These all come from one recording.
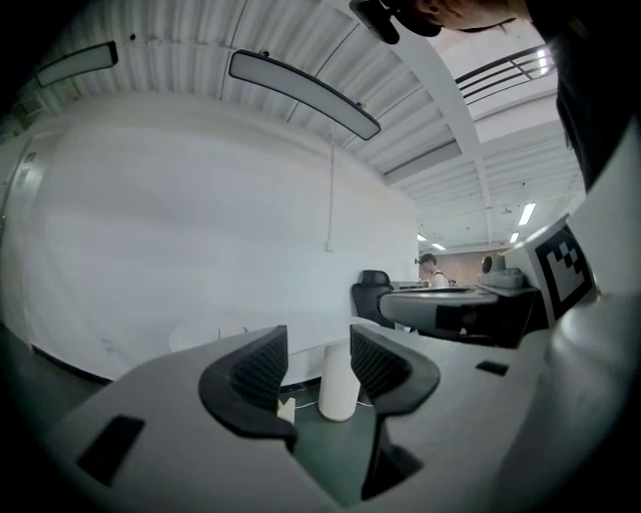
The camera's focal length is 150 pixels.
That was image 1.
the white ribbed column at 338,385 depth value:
80.9 cm
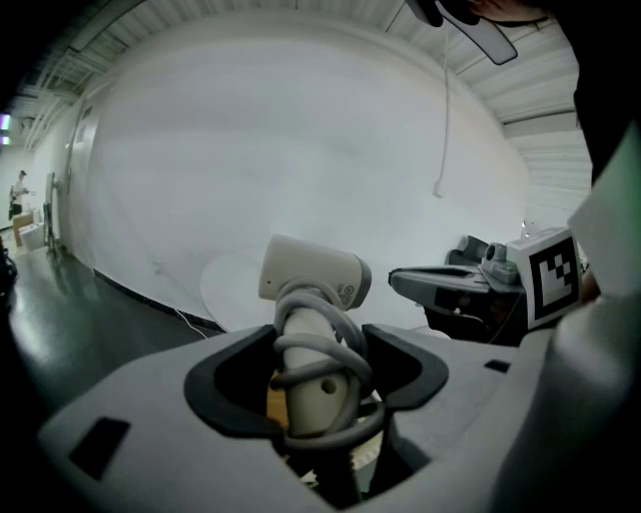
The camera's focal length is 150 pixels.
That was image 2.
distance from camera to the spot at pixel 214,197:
68.2 cm
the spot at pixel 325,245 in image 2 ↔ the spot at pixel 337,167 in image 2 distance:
42.3 cm
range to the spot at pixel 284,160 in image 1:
124.5 cm
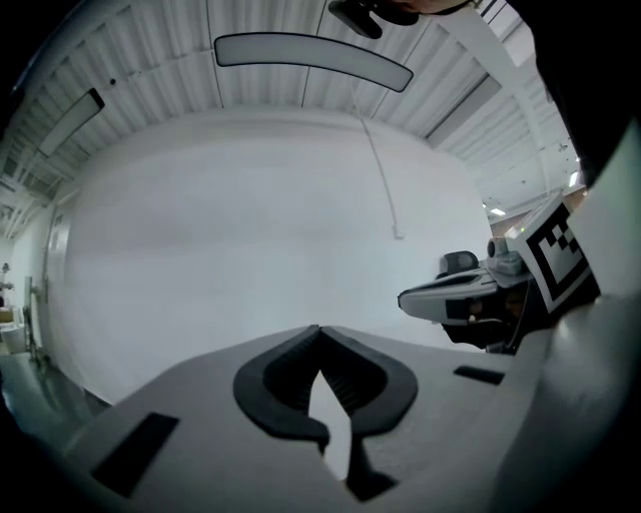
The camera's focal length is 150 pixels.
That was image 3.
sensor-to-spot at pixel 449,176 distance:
138.5 cm
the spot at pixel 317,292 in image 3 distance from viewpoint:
78.9 cm
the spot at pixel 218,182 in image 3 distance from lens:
77.8 cm
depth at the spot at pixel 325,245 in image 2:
82.2 cm
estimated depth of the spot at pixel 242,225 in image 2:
74.2 cm
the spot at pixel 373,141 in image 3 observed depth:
115.0 cm
